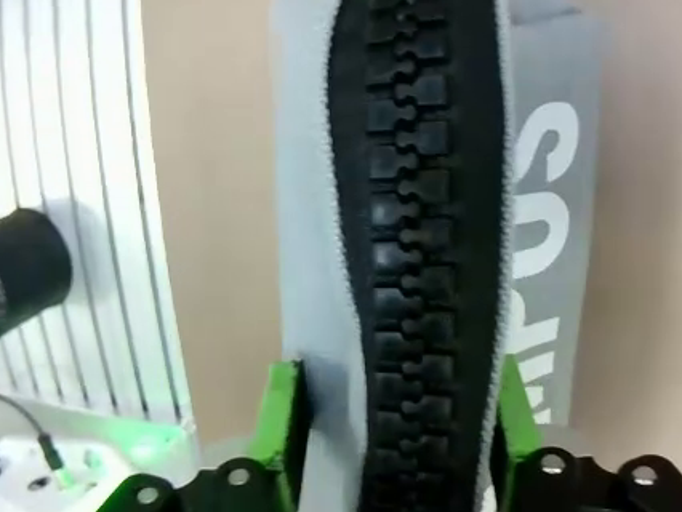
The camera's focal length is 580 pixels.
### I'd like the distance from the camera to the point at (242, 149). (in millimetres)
Approx. 190 millimetres.

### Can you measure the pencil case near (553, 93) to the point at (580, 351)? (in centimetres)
Approx. 8.8 centimetres.

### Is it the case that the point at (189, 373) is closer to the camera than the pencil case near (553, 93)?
No.

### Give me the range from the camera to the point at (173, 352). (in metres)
Approx. 0.402 metres.

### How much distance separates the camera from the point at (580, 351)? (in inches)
Approx. 7.1 inches.

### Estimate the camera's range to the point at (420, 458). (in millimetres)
Approx. 101 millimetres.

